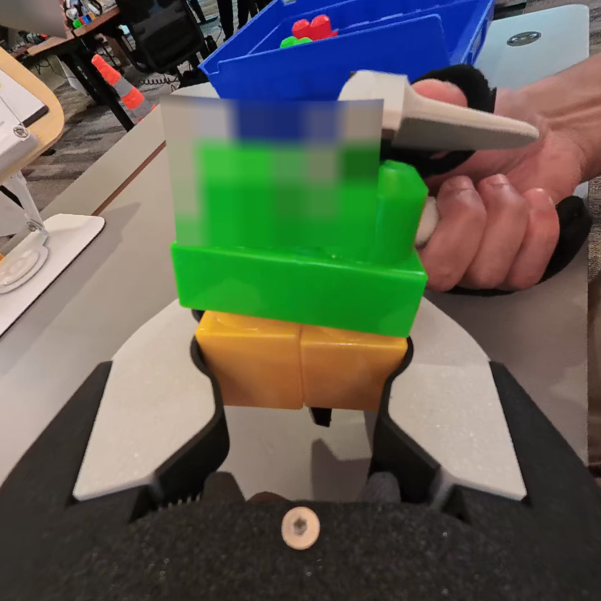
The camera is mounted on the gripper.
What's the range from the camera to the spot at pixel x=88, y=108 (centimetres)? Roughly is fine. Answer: 421 cm
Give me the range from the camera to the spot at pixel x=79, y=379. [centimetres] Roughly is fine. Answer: 29 cm
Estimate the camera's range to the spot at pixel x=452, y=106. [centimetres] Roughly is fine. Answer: 9 cm
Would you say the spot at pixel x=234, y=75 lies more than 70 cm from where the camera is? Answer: No
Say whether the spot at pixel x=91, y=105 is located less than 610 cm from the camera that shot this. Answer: Yes
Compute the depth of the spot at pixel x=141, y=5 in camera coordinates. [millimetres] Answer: 2173 mm
